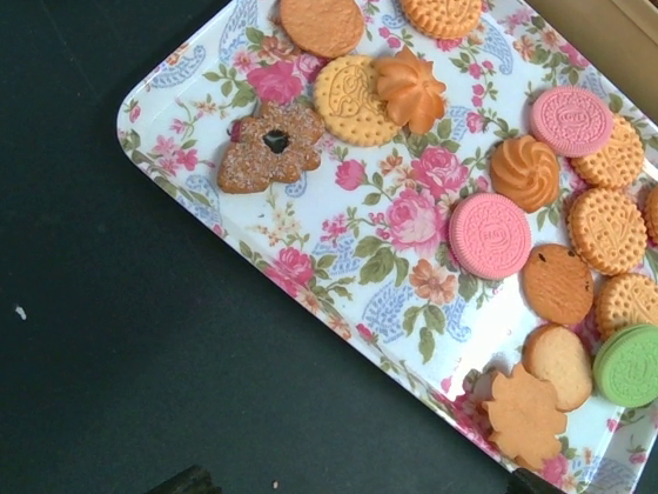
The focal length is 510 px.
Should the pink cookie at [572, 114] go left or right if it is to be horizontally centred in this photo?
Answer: Left.
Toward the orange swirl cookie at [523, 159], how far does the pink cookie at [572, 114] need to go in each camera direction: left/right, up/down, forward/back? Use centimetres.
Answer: 3 cm to the left, then 3 cm down, then 2 cm back.
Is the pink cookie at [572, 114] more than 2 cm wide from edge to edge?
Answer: Yes.
